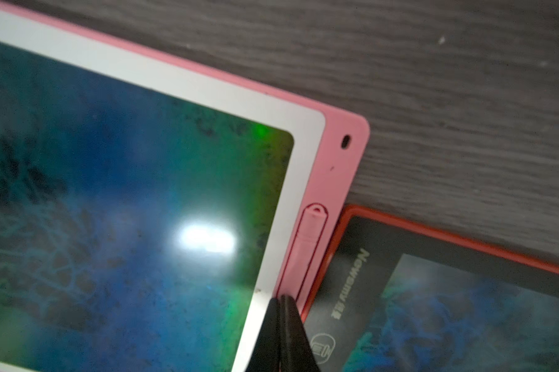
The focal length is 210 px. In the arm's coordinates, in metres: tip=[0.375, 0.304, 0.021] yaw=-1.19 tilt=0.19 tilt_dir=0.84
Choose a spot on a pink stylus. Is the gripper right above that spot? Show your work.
Pink stylus: pixel (307, 245)
Going straight down, the gripper lands at: (290, 305)
Error right in the image: about 0.006 m
Error up in the image: about 0.032 m
Image right, in the arm's axes = (cos(yaw), sin(yaw)) = (cos(-1.19), sin(-1.19)) = (0.372, -0.928)
Image up, in the arm's axes = (-sin(yaw), cos(yaw)) = (0.928, 0.372)
Move = error right * image right + error up * image up = 0.006 * (0.372, -0.928) + 0.032 * (0.928, 0.372) = (0.032, 0.006) m
Target = tip + move = (0.375, 0.304) + (0.032, 0.006) = (0.407, 0.310) m
Length of the move = sqrt(0.032^2 + 0.006^2) = 0.033 m
Lined up (within 0.02 m)? 0.033 >= 0.02, so no
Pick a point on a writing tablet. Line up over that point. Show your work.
Writing tablet: pixel (127, 210)
Going straight down, the gripper lands at: (290, 305)
Error right in the image: about -0.064 m
Error up in the image: about 0.044 m
Image right, in the arm's axes = (cos(yaw), sin(yaw)) = (cos(-1.19), sin(-1.19)) = (0.372, -0.928)
Image up, in the arm's axes = (-sin(yaw), cos(yaw)) = (0.928, 0.372)
Move = error right * image right + error up * image up = -0.064 * (0.372, -0.928) + 0.044 * (0.928, 0.372) = (0.017, 0.076) m
Target = tip + move = (0.375, 0.304) + (0.017, 0.076) = (0.392, 0.380) m
Length of the move = sqrt(0.017^2 + 0.076^2) = 0.078 m
Lined up before the move (within 0.02 m)? 0.078 >= 0.02, so no
